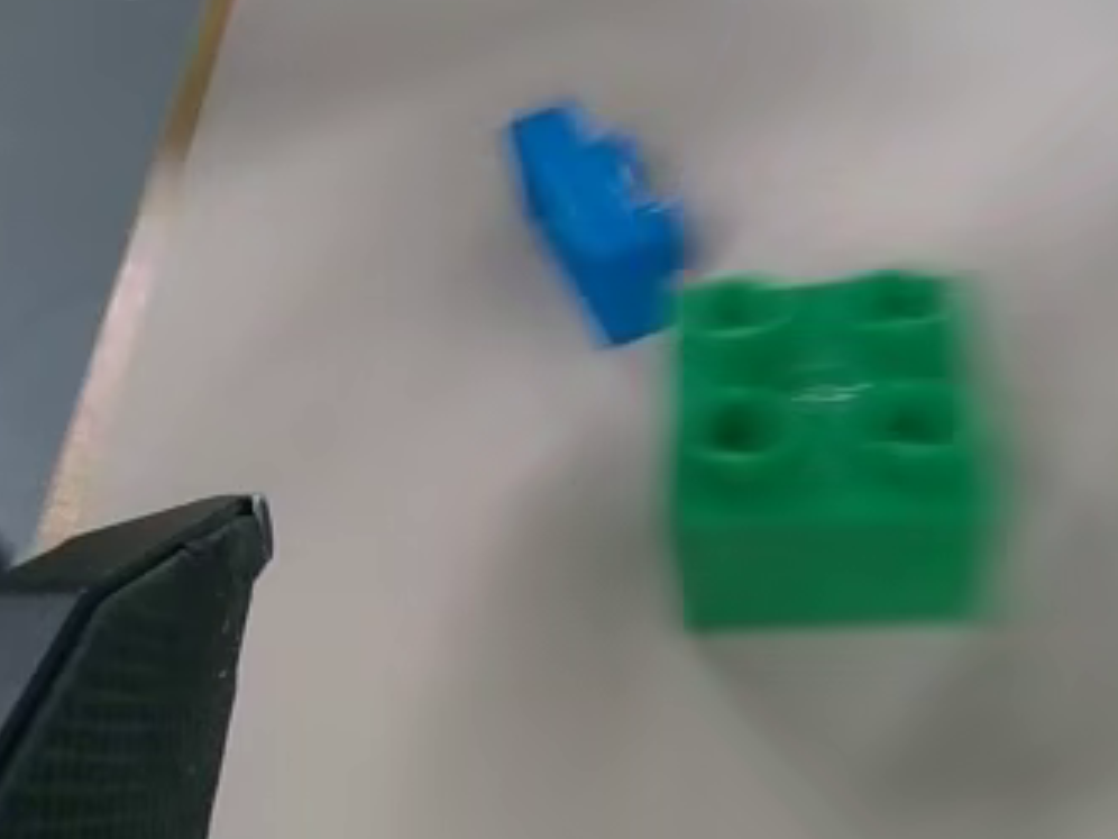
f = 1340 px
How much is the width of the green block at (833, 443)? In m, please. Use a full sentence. To grasp the green block at (833, 443), the gripper must open about 0.031 metres.
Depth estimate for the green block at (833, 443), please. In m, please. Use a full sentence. The distance from the camera to the green block at (833, 443) is 0.134 metres.
